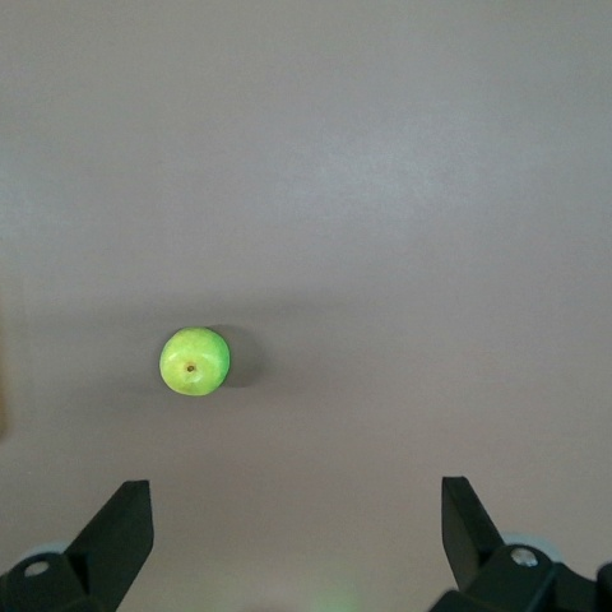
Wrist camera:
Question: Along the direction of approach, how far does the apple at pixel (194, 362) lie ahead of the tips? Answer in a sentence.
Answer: Looking down the gripper's axis, the fingertips are behind the apple at pixel (194, 362) by 0.403 m.

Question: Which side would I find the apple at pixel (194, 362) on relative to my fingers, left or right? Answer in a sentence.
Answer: In this image, the apple at pixel (194, 362) sits on the gripper's left.

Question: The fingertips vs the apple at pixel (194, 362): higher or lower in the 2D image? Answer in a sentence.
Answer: In the 2D image, the fingertips appear lower than the apple at pixel (194, 362).

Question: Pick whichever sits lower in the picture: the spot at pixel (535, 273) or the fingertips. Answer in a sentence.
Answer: In the picture, the fingertips appear lower than the spot at pixel (535, 273).

